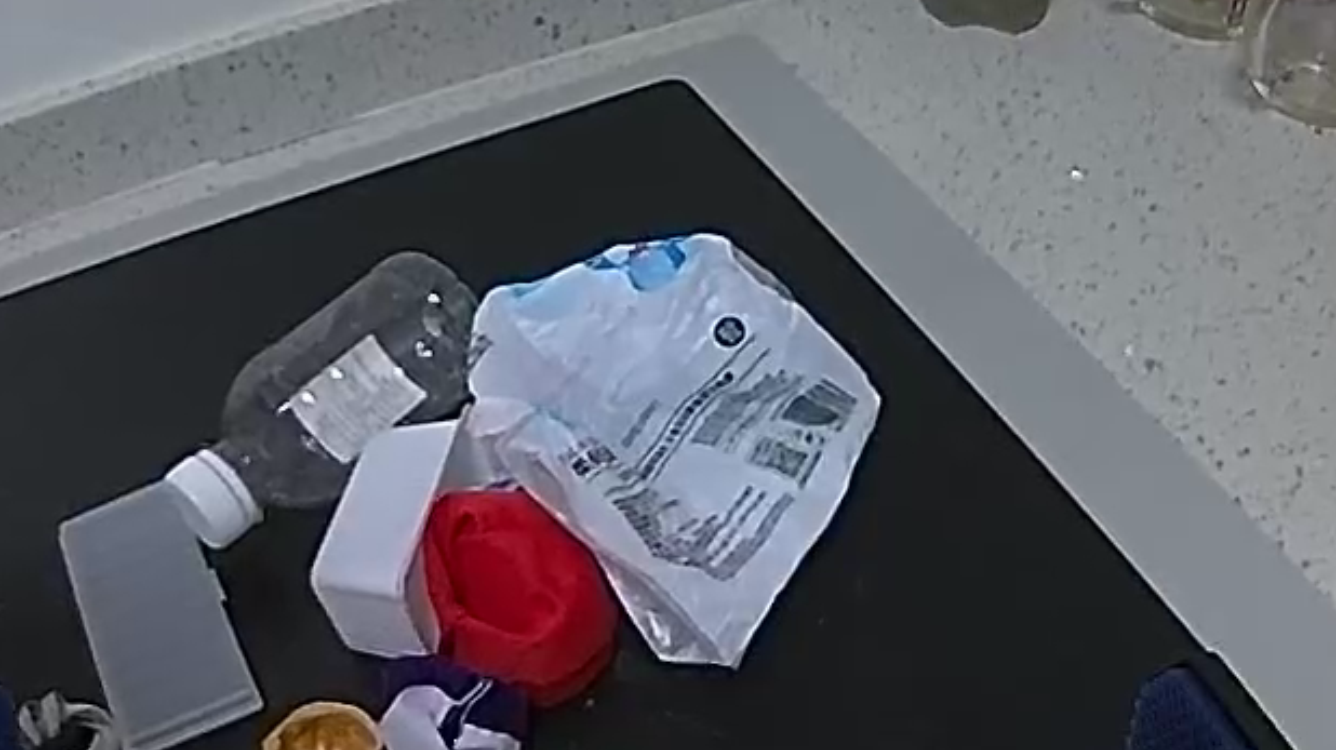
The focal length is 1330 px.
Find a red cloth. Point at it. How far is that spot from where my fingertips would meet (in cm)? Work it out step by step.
Where the fingertips would meet: at (586, 676), depth: about 12.9 cm
Red cloth: at (513, 584), depth: about 38.9 cm
Ahead = object depth - fingertip depth = 38.9 - 12.9 = 26.0 cm
Right of the fingertips: about -2.0 cm
Down from the fingertips: about 4.5 cm
Total distance = sqrt(ahead^2 + right^2 + down^2) = sqrt(26.0^2 + (-2.0)^2 + 4.5^2) = 26.5 cm
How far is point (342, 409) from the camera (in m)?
0.45
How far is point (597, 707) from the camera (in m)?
0.40
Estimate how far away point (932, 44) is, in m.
0.67
